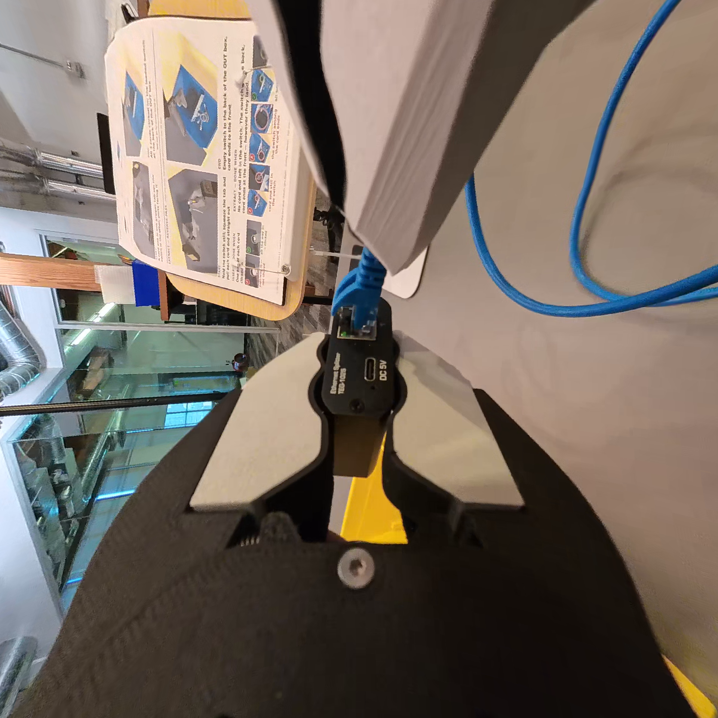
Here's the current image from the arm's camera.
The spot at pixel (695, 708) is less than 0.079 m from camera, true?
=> No.
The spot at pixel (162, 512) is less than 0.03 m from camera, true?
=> No.
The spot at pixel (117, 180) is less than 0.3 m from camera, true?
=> No.
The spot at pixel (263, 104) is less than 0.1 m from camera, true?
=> No.
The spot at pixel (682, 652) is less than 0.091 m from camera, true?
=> No.
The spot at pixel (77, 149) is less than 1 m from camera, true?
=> No.
